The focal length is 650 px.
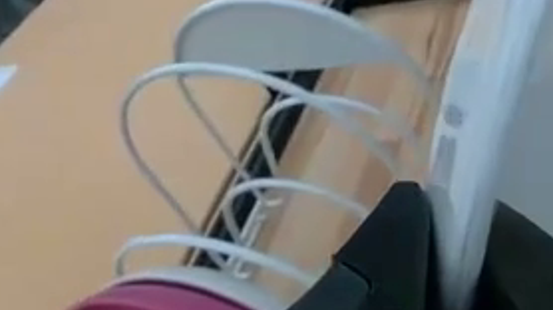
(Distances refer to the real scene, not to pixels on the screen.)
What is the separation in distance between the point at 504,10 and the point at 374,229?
33mm

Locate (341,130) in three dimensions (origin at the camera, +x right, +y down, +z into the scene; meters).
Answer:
(0.066, -0.025, 0.644)

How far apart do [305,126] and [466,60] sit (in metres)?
0.59

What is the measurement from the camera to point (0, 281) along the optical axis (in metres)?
0.76

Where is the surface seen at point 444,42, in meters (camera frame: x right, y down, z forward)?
(0.177, -0.118, 0.655)

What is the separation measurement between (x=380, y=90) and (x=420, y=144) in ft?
0.35

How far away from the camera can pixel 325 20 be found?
356mm

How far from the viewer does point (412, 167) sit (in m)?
0.56

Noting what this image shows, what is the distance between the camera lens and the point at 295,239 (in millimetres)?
572

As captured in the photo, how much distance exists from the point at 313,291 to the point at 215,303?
243mm

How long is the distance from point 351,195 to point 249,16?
24.3 centimetres

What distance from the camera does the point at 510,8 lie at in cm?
7.5

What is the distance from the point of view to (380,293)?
67 millimetres

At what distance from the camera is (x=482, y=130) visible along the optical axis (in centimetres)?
7.6

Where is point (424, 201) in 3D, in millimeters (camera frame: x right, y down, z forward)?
(22, 7, 93)

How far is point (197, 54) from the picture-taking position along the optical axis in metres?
0.42

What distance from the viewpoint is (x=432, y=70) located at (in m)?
0.63
